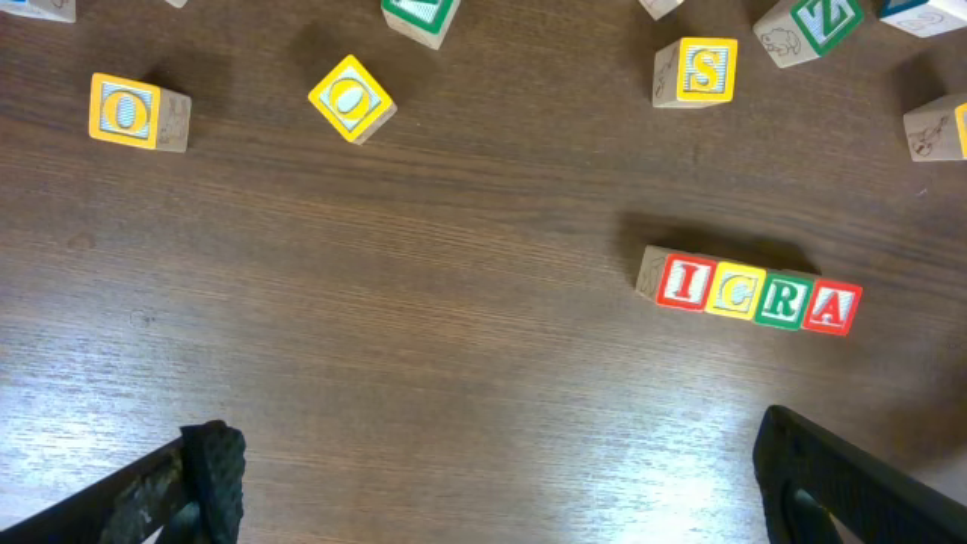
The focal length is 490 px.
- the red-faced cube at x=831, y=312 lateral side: Right
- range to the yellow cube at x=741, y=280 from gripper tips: 9.2 inches
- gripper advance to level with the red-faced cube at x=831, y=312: 6.9 inches
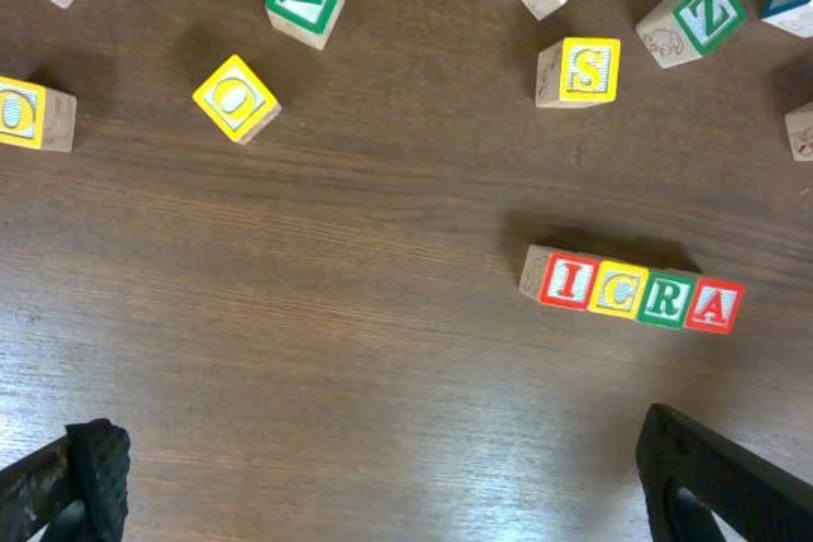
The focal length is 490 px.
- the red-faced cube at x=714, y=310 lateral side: Right
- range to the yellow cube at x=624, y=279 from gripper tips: 9.2 inches
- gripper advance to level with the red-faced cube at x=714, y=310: 6.9 inches
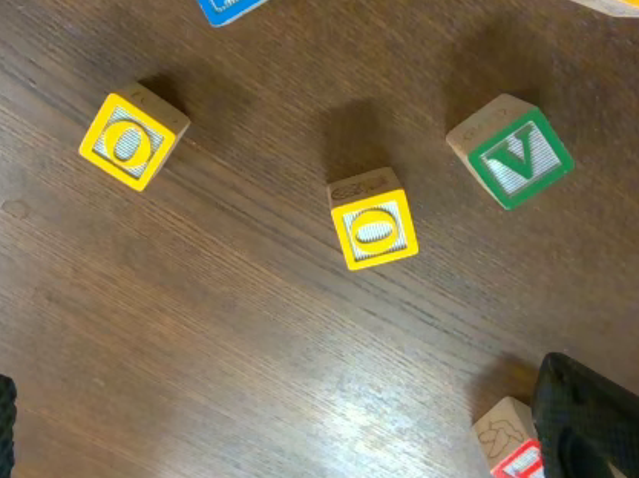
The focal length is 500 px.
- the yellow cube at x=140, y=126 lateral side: Left
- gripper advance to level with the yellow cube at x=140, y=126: 4.7 inches
